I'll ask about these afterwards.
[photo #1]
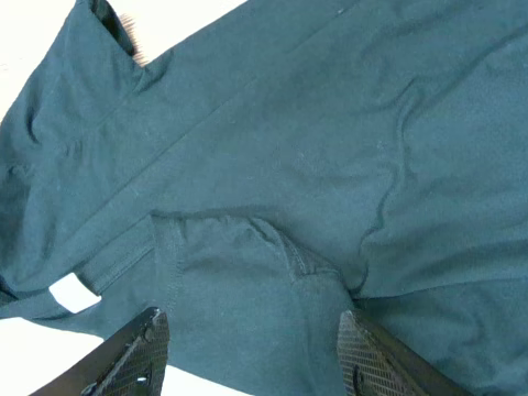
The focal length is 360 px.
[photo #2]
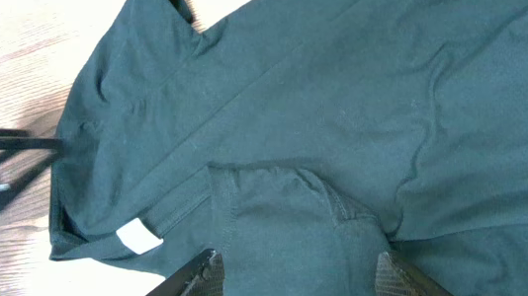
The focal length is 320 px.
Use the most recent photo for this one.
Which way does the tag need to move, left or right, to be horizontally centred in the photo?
right

